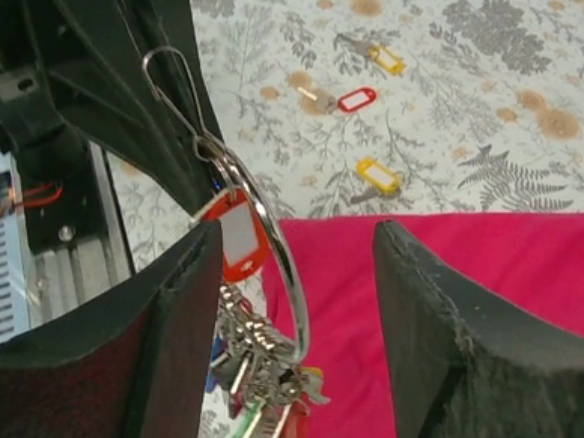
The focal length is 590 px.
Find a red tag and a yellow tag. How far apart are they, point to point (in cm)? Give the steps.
Red tag: pixel (244, 237), depth: about 21.2 cm
Yellow tag: pixel (372, 172), depth: about 59.5 cm
Offset in the image plane: about 9.3 cm
Depth offset = 59.5 - 21.2 = 38.3 cm
Total distance = sqrt(offset in the image plane^2 + depth offset^2) = sqrt(9.3^2 + 38.3^2) = 39.4 cm
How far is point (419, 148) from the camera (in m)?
0.619
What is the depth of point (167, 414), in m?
0.092
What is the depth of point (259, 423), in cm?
23.6
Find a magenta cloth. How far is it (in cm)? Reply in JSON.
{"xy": [542, 262], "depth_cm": 51.5}
